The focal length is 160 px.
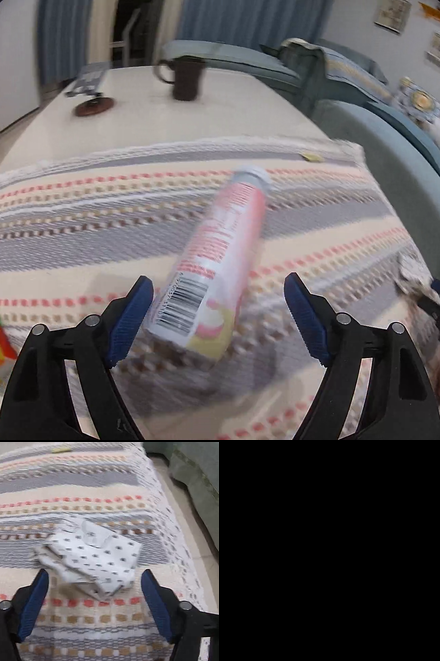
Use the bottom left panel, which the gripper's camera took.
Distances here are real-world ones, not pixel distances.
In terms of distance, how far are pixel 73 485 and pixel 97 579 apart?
147mm

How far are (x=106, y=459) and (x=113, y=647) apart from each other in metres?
0.277

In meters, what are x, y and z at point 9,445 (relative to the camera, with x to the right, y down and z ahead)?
(-0.293, -0.306, 0.344)

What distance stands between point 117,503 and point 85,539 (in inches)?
2.86

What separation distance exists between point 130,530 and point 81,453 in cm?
20.1

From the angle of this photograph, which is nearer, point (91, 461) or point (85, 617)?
point (85, 617)

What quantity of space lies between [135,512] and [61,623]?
0.464 feet

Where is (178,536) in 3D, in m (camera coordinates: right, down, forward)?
(0.077, -0.015, 0.172)

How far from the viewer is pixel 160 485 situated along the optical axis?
0.228 metres

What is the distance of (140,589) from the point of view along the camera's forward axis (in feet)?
0.452

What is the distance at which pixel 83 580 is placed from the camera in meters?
0.122

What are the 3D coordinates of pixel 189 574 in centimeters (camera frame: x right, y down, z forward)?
(7.8, 2.4, 14.7)

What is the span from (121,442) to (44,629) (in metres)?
0.344

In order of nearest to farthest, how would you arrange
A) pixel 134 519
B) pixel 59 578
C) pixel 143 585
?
pixel 143 585 < pixel 59 578 < pixel 134 519

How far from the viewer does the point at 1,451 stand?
1.049 feet

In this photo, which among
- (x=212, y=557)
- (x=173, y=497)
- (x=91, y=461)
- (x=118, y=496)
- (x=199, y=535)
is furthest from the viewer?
(x=173, y=497)

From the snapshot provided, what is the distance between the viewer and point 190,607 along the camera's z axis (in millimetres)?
79

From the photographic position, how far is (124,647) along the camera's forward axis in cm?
11.1

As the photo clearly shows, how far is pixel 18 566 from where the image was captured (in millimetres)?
143

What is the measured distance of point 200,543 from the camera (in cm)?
66.9

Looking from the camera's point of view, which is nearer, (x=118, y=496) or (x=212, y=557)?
(x=118, y=496)

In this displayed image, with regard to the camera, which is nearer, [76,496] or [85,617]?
[85,617]

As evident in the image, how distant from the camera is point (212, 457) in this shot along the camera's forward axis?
517 millimetres
